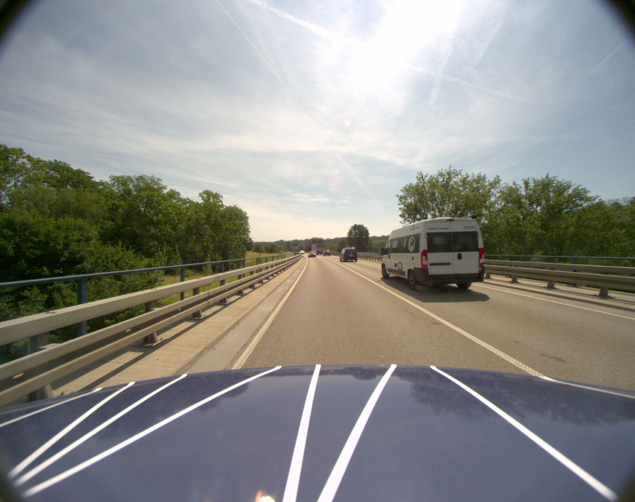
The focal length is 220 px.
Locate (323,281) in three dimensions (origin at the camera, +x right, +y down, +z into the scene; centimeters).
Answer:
(23, 150, 1200)

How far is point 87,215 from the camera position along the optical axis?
36.9 metres

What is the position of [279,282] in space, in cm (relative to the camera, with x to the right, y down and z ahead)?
(-201, 146, 1130)

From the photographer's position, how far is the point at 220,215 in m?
54.2

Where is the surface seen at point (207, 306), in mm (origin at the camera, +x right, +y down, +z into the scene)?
(-2355, 1122, 4723)

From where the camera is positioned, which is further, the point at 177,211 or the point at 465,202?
the point at 177,211

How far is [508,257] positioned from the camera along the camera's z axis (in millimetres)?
5734

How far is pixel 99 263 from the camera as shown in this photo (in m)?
20.1

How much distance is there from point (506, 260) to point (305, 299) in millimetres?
5763

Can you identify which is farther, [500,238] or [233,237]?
[233,237]

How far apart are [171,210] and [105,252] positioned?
105ft

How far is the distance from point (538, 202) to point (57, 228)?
3112 inches

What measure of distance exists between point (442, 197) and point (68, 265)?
4681 cm

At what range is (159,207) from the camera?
162 ft

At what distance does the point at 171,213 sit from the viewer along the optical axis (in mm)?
49512

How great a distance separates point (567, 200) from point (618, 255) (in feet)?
56.0

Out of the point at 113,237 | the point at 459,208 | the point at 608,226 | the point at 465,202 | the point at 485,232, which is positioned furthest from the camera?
the point at 608,226

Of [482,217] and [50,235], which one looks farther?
[50,235]

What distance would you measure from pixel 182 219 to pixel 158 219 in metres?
7.39

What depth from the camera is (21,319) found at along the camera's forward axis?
1600 cm

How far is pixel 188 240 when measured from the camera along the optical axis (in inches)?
2052

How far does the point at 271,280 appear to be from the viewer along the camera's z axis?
11.9 metres

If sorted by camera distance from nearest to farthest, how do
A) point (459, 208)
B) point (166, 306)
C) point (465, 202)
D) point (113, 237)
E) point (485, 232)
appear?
point (166, 306), point (485, 232), point (465, 202), point (459, 208), point (113, 237)
